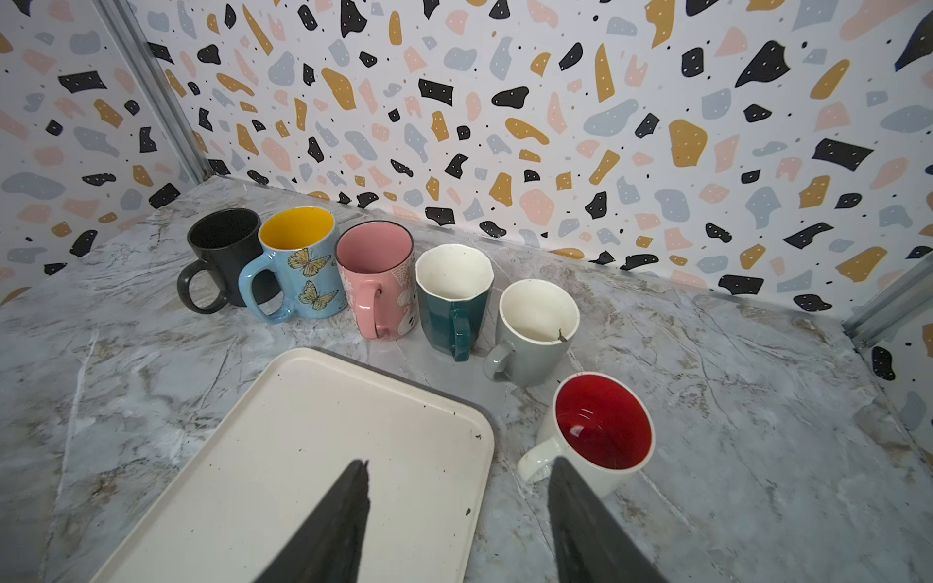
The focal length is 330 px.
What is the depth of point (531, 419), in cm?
36.4
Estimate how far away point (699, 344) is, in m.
0.439
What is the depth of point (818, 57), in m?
0.340
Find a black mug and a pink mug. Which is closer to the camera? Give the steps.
Black mug: at (225, 233), depth ≈ 44.4 cm
Pink mug: at (377, 244), depth ≈ 40.2 cm
Compare the depths: 40.2 < 44.4
Answer: pink mug
